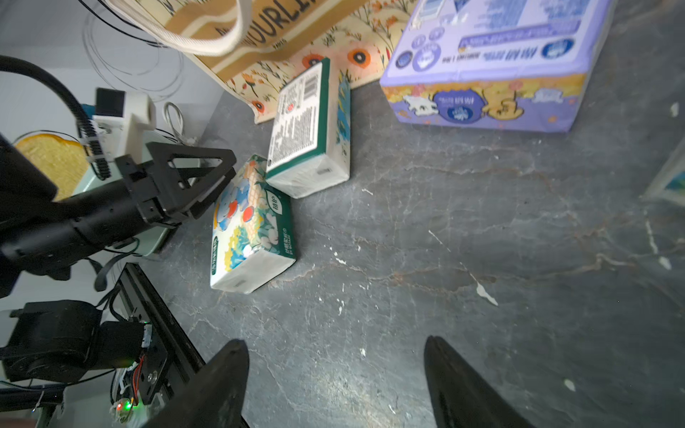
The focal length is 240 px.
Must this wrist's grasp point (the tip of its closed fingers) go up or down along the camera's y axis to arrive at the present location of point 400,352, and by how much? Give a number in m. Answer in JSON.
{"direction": "down", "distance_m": 0.048}

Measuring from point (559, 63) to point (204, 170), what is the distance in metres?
0.349

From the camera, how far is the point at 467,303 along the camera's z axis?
0.556ft

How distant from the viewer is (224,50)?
250mm

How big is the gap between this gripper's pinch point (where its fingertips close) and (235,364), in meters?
0.037

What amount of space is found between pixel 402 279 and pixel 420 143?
12.5 cm

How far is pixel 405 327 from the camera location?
18.7cm

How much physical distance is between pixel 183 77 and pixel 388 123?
2.187ft

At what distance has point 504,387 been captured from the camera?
14.4 centimetres

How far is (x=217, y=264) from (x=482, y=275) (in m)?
0.237

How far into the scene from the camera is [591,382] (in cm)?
12.5

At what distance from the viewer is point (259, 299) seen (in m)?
0.294

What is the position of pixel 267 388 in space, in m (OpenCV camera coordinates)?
(-0.068, 0.165, 0.242)

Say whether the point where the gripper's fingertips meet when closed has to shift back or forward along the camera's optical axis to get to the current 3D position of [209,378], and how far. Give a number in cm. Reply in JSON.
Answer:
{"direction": "back", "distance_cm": 2.4}

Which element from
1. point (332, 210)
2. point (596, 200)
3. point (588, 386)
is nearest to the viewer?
point (588, 386)

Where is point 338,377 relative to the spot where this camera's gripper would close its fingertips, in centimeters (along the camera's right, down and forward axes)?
(0.2, 8.0, 10.9)

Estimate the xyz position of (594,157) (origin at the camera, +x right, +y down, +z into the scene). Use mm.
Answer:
(170, -34, 156)

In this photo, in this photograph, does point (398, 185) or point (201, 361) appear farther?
point (201, 361)

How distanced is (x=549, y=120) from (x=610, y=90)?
4.8 centimetres

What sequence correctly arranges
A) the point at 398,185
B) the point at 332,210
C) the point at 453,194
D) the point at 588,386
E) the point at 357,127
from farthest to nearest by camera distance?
1. the point at 357,127
2. the point at 332,210
3. the point at 398,185
4. the point at 453,194
5. the point at 588,386

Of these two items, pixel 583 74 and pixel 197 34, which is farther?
pixel 197 34

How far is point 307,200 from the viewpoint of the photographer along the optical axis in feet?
1.005

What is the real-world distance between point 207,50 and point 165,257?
415 millimetres

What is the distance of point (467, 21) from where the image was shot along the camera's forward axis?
176 mm

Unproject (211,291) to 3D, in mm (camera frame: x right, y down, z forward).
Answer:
(-186, 109, 360)

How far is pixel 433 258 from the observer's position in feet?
0.633

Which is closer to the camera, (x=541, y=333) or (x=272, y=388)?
(x=541, y=333)
